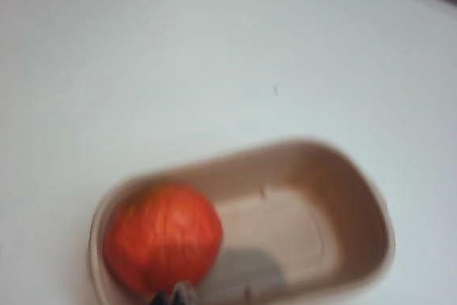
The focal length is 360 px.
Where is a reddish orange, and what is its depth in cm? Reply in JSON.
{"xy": [162, 240], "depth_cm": 21.1}
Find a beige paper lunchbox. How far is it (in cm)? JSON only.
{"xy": [308, 234], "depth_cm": 27.5}
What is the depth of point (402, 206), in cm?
28.2
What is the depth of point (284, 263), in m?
0.27
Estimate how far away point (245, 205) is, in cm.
29.1
